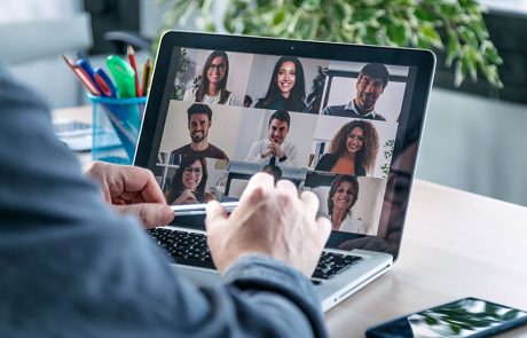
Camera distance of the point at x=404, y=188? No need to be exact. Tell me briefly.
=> I'd estimate 1.6 m.
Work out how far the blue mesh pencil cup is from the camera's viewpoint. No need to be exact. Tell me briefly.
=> Maybe 1.9 m.
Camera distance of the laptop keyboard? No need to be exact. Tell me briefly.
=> 1.6 m, roughly.
